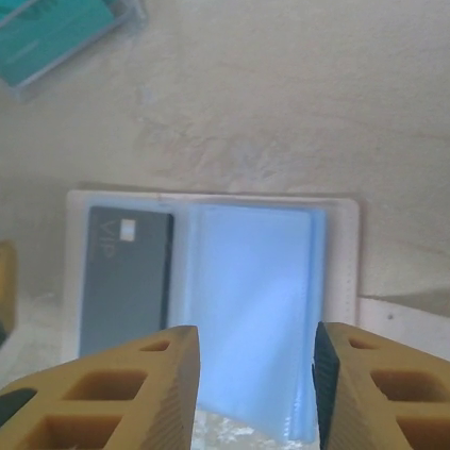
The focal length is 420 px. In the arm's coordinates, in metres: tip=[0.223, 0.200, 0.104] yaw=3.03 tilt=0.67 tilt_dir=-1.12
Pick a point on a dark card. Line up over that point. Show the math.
Dark card: pixel (127, 280)
Spot straight below the gripper: (344, 291)
Offset right in the picture ≈ -0.114 m
Offset up in the picture ≈ -0.001 m
Picture right, in the arm's axes = (cos(yaw), sin(yaw)) = (cos(3.03), sin(3.03)) = (-0.994, 0.111)
Picture up, in the arm's axes = (-sin(yaw), cos(yaw)) = (-0.111, -0.994)
Move = offset right × picture right + offset up × picture up = -0.114 × (-0.994, 0.111) + (-0.001) × (-0.111, -0.994) = (0.113, -0.012) m
Target = tip + move = (0.223, 0.200) + (0.113, -0.012) = (0.336, 0.188) m
Distance to move = √(0.113² + (-0.012)²) = 0.114 m
Already lined up (within 0.02 m)? 0.114 ≥ 0.02, so no
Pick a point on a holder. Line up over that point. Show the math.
Holder: pixel (249, 259)
Spot straight below the gripper: (344, 291)
Offset right in the picture ≈ -0.044 m
Offset up in the picture ≈ 0.012 m
Picture right, in the arm's axes = (cos(yaw), sin(yaw)) = (cos(3.03), sin(3.03)) = (-0.994, 0.111)
Picture up, in the arm's axes = (-sin(yaw), cos(yaw)) = (-0.111, -0.994)
Move = offset right × picture right + offset up × picture up = -0.044 × (-0.994, 0.111) + 0.012 × (-0.111, -0.994) = (0.042, -0.017) m
Target = tip + move = (0.223, 0.200) + (0.042, -0.017) = (0.265, 0.183) m
Distance to move = √(0.042² + (-0.017)²) = 0.045 m
Already lined up (within 0.02 m)? 0.045 ≥ 0.02, so no
